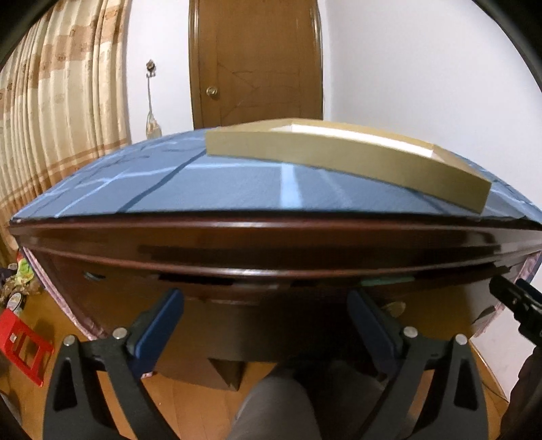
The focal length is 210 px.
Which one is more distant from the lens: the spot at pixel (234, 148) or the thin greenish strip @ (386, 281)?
spot at pixel (234, 148)
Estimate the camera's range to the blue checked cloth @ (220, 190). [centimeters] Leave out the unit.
12.6
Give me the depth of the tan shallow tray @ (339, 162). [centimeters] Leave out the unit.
15.9
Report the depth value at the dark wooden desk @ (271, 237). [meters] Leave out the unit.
0.102
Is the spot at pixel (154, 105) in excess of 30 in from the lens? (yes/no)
yes
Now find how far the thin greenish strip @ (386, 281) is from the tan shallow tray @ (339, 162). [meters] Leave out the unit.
0.101
